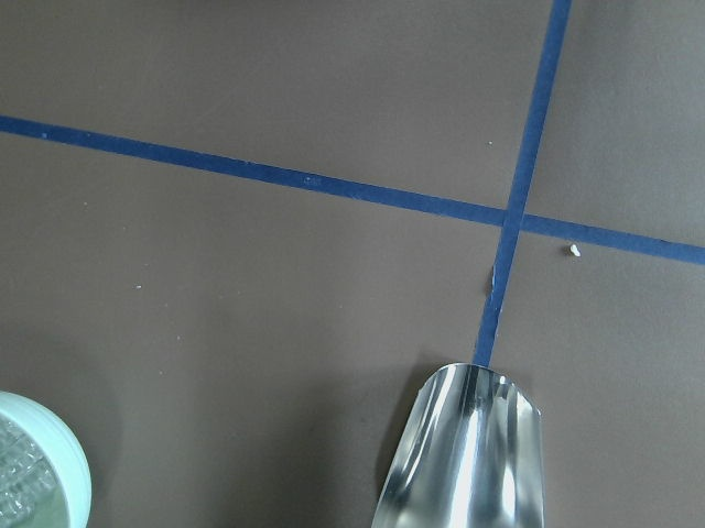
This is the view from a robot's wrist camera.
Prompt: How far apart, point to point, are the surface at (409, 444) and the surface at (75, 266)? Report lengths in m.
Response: 0.231 m

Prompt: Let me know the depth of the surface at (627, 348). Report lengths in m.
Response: 0.300 m

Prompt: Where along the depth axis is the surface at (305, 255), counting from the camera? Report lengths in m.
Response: 0.307 m

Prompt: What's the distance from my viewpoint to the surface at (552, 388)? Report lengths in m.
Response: 0.305 m

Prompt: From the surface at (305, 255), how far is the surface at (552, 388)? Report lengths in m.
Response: 0.168 m

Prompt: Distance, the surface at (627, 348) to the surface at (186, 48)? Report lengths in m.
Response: 0.315 m

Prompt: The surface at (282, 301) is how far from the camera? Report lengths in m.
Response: 0.311 m

